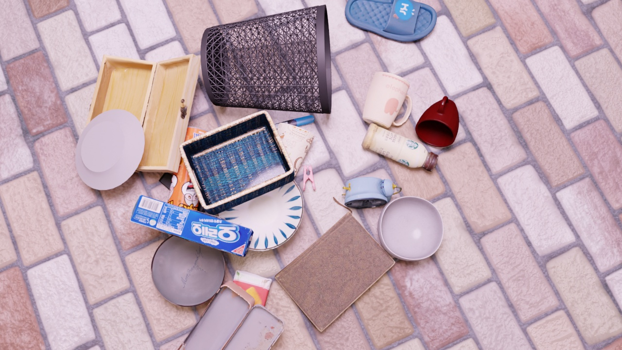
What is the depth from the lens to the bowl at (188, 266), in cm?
91.5
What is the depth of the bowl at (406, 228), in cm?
92.7
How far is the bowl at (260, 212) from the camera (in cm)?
93.2
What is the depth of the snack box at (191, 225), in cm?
85.7
